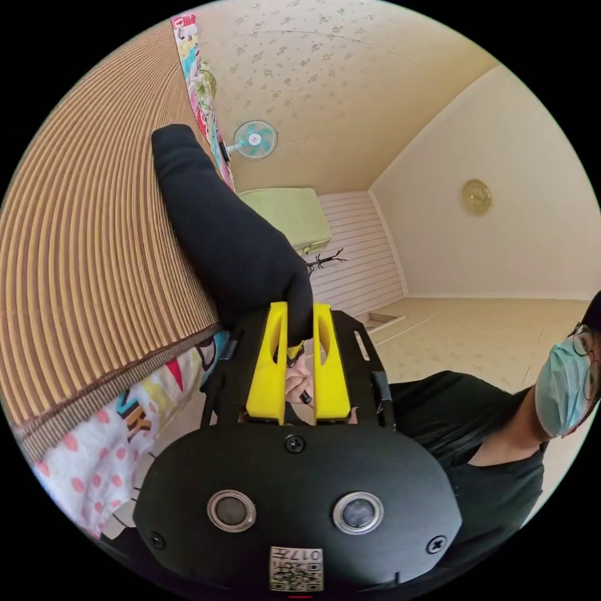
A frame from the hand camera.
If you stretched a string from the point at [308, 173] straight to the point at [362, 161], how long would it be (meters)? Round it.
They're about 0.77m apart.

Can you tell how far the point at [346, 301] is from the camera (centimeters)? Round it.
That's 281cm.

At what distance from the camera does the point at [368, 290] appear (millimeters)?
I'd estimate 2841mm.

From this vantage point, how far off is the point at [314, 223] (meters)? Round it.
I'd estimate 2.31m.

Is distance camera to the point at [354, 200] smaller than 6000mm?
yes

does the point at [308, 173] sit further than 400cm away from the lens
no

